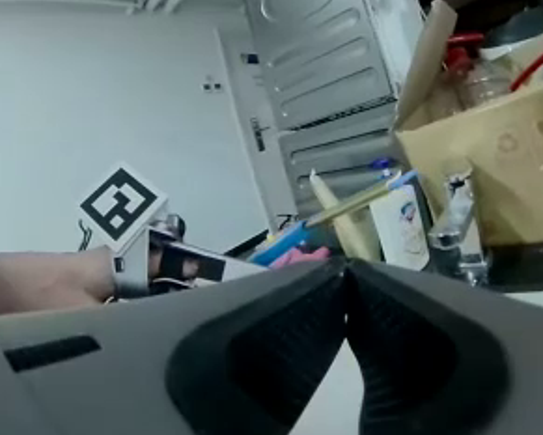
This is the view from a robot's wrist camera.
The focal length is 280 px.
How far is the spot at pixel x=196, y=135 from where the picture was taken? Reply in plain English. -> The camera sees the spot at pixel x=196, y=135 at a depth of 233.8 cm.
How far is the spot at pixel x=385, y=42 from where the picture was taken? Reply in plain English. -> The camera sees the spot at pixel x=385, y=42 at a depth of 61.4 cm.
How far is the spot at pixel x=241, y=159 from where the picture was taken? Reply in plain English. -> The camera sees the spot at pixel x=241, y=159 at a depth of 262.2 cm.
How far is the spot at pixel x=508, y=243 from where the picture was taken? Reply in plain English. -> The camera sees the spot at pixel x=508, y=243 at a depth of 38.1 cm.
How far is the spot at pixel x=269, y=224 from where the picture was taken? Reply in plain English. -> The camera sees the spot at pixel x=269, y=224 at a depth of 281.6 cm.
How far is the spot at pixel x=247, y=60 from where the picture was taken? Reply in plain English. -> The camera sees the spot at pixel x=247, y=60 at a depth of 263.8 cm.
